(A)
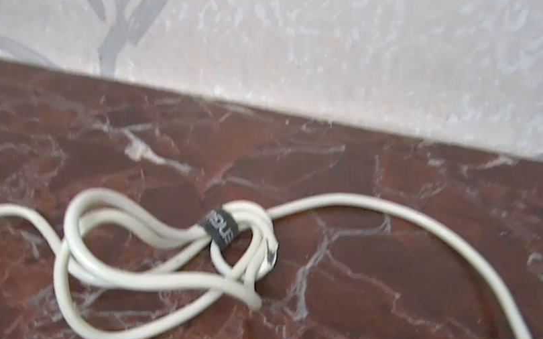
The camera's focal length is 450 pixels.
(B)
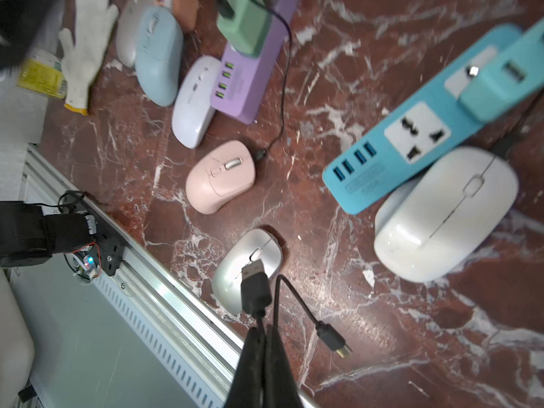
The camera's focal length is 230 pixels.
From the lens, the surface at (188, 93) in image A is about 0.476 meters away.
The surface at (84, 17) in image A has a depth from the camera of 0.502 meters.
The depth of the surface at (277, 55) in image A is 0.482 meters.
